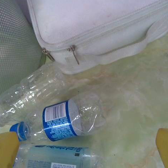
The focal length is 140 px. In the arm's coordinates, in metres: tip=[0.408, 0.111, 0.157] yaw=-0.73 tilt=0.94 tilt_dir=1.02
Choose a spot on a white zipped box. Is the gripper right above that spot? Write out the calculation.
White zipped box: at (101, 29)
Spot straight below the gripper: (109, 146)
Error right in the image ~ 0.013 m, ignoring height (the point only appears left of the landing spot because of the viewpoint)
Error up in the image ~ 0.150 m
Image right, in the arm's axes = (cos(yaw), sin(yaw)) = (cos(-0.73), sin(-0.73)) = (0.745, -0.667)
Image up, in the arm's axes = (-sin(yaw), cos(yaw)) = (0.667, 0.745)
Move = error right * image right + error up * image up = 0.013 * (0.745, -0.667) + 0.150 * (0.667, 0.745) = (0.110, 0.103) m
Goal = tip + move = (0.408, 0.111) + (0.110, 0.103) = (0.518, 0.214) m
Length of the move = sqrt(0.110**2 + 0.103**2) = 0.151 m
Lined up (within 0.02 m)? 0.151 >= 0.02, so no
